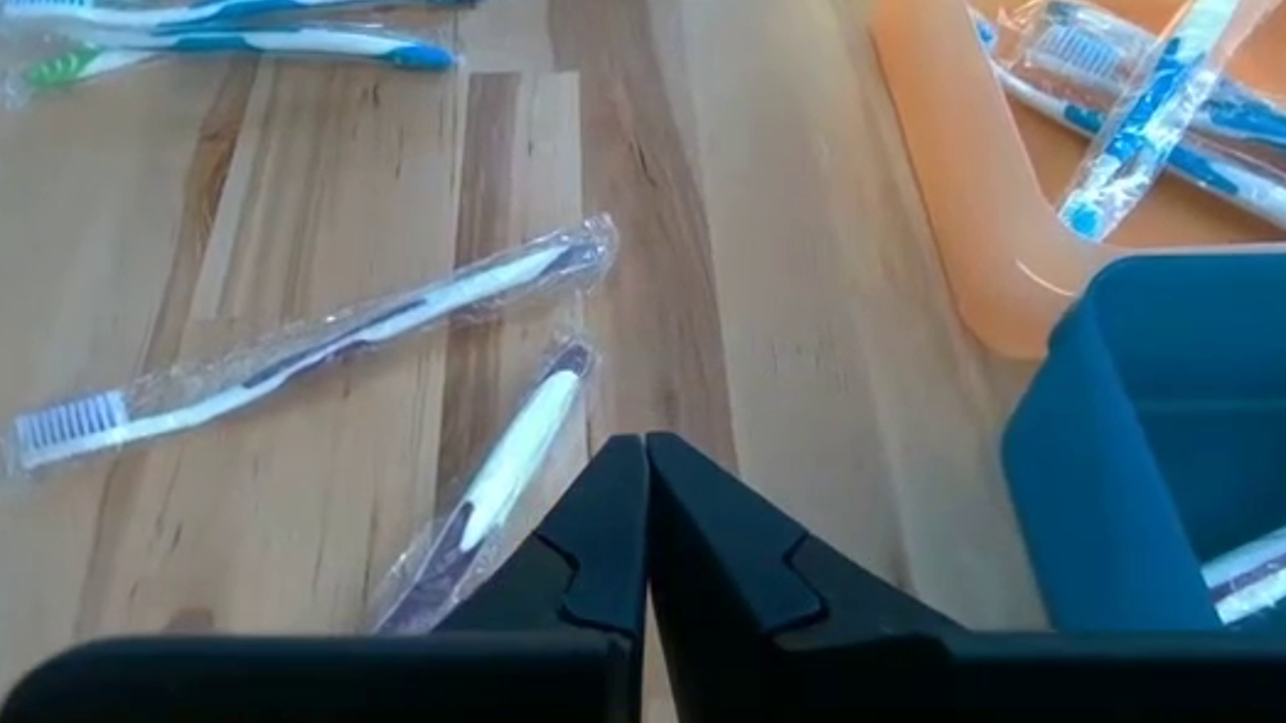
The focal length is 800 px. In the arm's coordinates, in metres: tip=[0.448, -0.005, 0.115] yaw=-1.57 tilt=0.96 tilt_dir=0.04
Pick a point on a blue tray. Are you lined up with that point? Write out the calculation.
Blue tray: pixel (1179, 434)
Spot straight below the gripper: (643, 652)
Gap right in the picture ≈ 0.158 m
Gap up in the picture ≈ 0.058 m
Picture right, in the arm's axes = (cos(yaw), sin(yaw)) = (cos(-1.57), sin(-1.57)) = (0.001, -1.000)
Picture up, in the arm's axes = (-sin(yaw), cos(yaw)) = (1.000, 0.001)
Move = gap right * picture right + gap up * picture up = 0.158 * (0.001, -1.000) + 0.058 * (1.000, 0.001) = (0.058, -0.158) m
Goal = tip + move = (0.448, -0.005) + (0.058, -0.158) = (0.506, -0.163) m
Length of the move = sqrt(0.058^2 + (-0.158)^2) = 0.168 m
Lined up (within 0.02 m)? 0.168 >= 0.02, so no
